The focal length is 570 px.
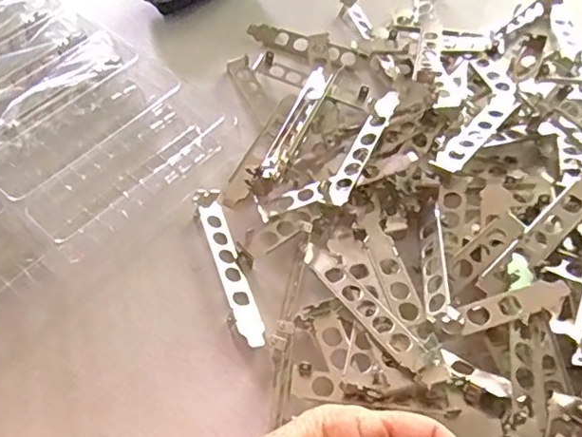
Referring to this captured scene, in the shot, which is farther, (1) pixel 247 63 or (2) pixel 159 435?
(1) pixel 247 63

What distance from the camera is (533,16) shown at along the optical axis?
0.548 m

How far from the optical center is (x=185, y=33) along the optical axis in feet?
1.797

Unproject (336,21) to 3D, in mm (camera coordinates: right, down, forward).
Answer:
(43, -189, 552)

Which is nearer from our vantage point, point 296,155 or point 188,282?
point 188,282

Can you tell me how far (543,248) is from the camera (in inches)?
14.95

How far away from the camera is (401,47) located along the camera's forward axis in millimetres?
507

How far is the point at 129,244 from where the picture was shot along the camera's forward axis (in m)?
0.408

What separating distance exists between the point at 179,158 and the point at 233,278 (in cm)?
11.8

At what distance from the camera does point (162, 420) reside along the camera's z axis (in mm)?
340

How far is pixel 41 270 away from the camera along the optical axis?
0.385m

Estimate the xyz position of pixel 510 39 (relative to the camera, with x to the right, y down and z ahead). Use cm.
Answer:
(20.1, -16.5, 53.8)

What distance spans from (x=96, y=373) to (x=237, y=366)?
0.090 m

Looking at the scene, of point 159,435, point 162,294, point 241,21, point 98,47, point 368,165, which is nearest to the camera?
point 159,435

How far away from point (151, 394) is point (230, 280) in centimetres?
9.0

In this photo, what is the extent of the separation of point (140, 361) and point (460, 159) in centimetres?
26.1

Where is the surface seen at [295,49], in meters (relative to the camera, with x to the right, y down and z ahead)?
(0.004, -0.154, 0.521)

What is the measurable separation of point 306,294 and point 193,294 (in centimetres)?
7.7

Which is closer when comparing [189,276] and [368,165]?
[189,276]

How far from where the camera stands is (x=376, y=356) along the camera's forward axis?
34.3cm

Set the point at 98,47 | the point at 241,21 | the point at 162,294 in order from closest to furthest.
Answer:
the point at 162,294
the point at 98,47
the point at 241,21

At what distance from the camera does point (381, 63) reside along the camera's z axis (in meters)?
0.512

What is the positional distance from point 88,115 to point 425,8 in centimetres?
33.6
